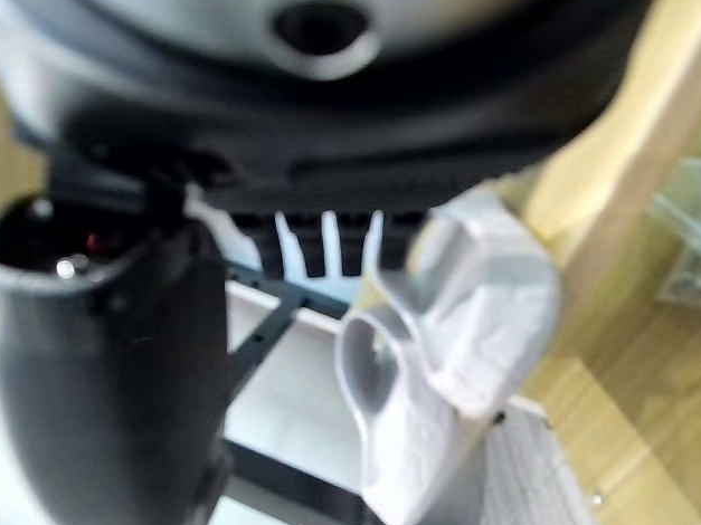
**which one closer to camera, the spot at (447, 326) or the spot at (263, 150)?**
The spot at (263, 150).

**Find the depth of the spot at (659, 61). Give it in mm.**
127 millimetres.

**From the spot at (263, 150), how far is the spot at (447, 326), in mm?**
154 millimetres.

**Estimate the extra distance from the camera to the spot at (546, 166) compared with the spot at (90, 263). Give it in mm.**
125 millimetres.

**Compute the depth of the spot at (434, 160) in camera coordinates. Give it in mm.**
57 millimetres.

**i need the depth for the spot at (518, 283)
Give it in mm.**
163 millimetres.

